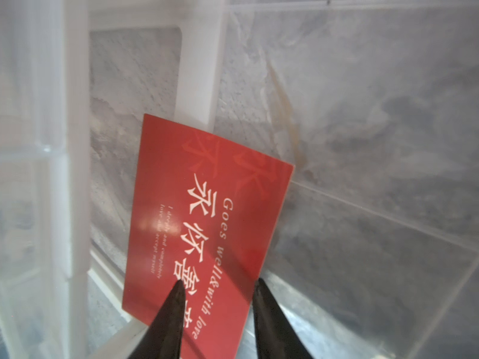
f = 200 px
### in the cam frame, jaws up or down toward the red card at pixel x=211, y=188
Up

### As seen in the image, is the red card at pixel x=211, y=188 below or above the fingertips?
Above

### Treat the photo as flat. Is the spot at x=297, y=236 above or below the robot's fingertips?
Above

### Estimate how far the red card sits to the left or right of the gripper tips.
0.6 cm to the left

